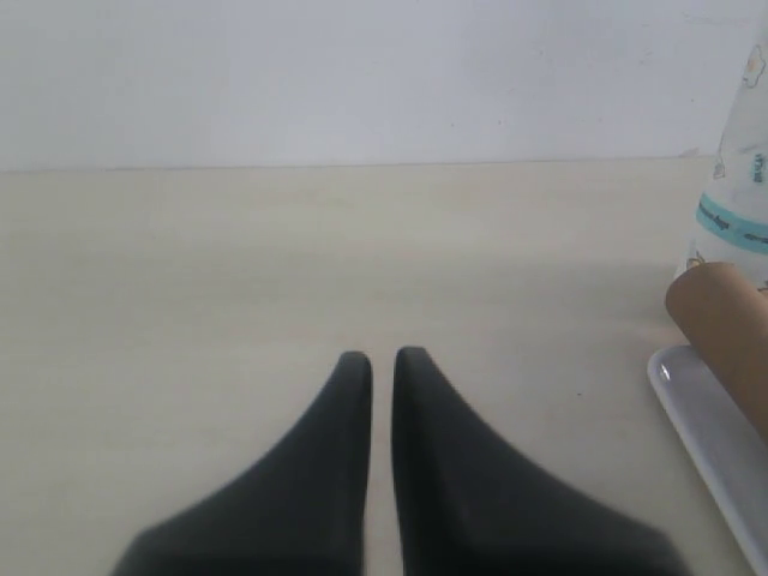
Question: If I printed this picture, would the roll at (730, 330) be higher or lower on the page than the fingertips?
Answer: Higher

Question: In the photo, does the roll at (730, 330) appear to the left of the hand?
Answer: No

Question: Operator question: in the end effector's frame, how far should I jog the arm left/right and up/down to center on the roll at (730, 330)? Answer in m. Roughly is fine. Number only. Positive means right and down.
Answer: (0.19, 0.08)

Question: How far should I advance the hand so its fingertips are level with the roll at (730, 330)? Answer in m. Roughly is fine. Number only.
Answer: 0.20

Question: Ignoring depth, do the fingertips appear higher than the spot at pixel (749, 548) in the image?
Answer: Yes

